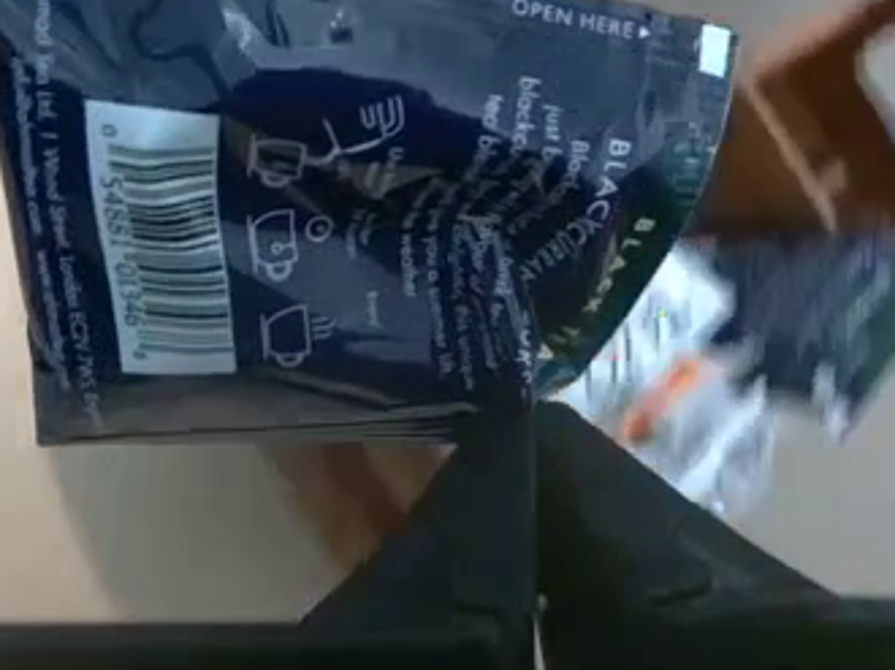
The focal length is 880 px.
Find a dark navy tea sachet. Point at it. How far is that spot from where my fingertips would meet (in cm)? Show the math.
Where the fingertips would meet: at (527, 439), depth ~ 10.9 cm
Dark navy tea sachet: at (356, 145), depth ~ 9.1 cm
Forward = object depth - fingertip depth = 9.1 - 10.9 = -1.8 cm
Right of the fingertips ~ -1.9 cm
Down from the fingertips ~ -3.3 cm
Distance = sqrt(forward**2 + right**2 + down**2) = sqrt((-1.8)**2 + (-1.9)**2 + (-3.3)**2) = 4.2 cm
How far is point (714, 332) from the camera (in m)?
0.18
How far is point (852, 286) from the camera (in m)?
0.22
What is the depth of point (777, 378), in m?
0.20
